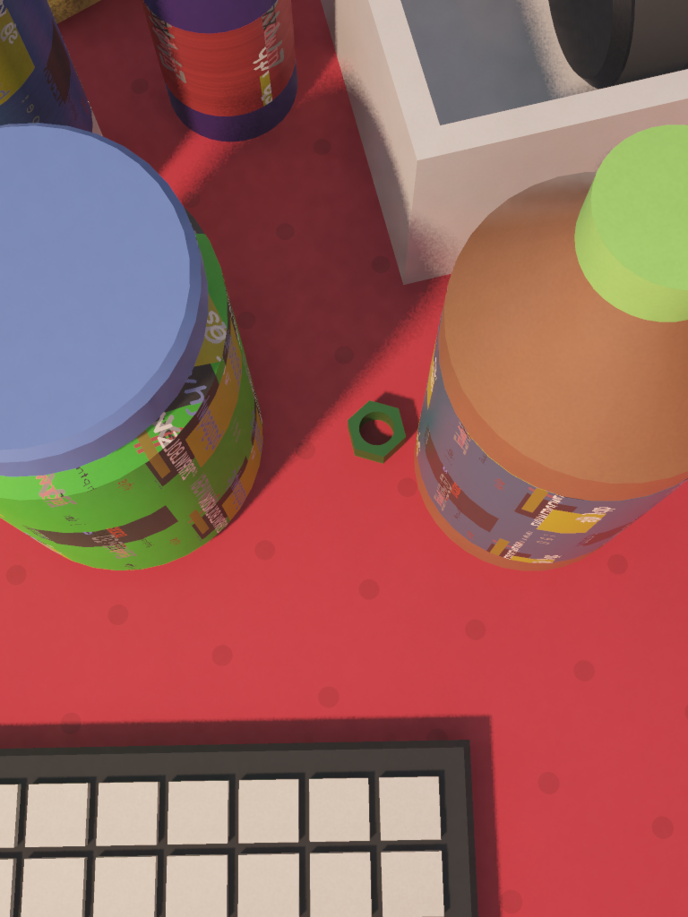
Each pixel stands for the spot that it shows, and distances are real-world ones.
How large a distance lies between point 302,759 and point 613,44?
0.228 meters

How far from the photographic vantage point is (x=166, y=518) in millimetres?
263

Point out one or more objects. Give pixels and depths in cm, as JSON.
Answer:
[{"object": "nut", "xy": [381, 415], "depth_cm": 32.0}]

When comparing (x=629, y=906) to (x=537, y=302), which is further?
(x=629, y=906)

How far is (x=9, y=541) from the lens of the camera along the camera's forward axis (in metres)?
0.316

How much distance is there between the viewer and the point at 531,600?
0.310 metres

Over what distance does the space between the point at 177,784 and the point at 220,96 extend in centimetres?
20.7

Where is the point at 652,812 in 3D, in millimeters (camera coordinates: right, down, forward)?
(87, 100, 294)

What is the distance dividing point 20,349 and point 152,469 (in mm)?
39

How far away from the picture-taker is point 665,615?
1.013ft

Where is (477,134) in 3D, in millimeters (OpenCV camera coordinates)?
(34, -83, 267)

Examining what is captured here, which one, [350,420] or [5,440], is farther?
[350,420]

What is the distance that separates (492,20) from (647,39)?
0.071 metres

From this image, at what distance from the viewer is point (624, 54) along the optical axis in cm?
31.1

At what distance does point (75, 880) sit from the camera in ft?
0.902

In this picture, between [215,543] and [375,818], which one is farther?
[215,543]

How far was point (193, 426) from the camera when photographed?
0.227m

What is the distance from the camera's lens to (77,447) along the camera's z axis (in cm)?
20.2
